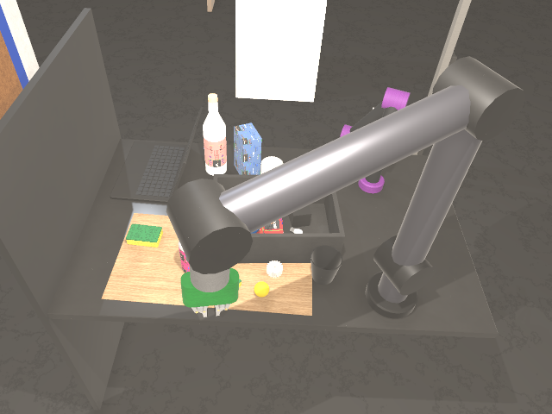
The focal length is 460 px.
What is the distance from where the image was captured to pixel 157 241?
1.369 metres

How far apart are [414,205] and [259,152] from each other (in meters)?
0.662

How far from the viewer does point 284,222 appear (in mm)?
1480

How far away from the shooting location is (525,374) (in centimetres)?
185.3

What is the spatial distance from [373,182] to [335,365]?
0.768 metres

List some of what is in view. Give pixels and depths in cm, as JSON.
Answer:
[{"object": "ball", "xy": [261, 289], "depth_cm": 125.3}, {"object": "box", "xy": [247, 149], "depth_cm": 151.6}, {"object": "cup", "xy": [325, 261], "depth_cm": 134.6}, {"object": "sponge", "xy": [144, 235], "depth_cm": 137.5}]

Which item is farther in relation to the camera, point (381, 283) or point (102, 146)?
point (102, 146)

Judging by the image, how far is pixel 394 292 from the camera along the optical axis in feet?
4.003

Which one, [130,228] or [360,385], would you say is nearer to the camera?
[130,228]

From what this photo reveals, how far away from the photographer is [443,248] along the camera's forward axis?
1.443m

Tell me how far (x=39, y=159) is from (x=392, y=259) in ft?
2.995

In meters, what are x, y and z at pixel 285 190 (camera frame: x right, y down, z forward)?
(0.016, -0.027, 0.738)

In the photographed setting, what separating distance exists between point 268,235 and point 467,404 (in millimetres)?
1117

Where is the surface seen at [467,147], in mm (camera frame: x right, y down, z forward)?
(365, -114, 871)

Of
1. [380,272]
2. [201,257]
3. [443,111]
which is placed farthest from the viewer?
[380,272]

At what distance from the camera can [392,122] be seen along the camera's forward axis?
780 mm

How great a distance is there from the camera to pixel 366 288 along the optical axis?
128.9 cm

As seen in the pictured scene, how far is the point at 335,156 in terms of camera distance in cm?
75.6
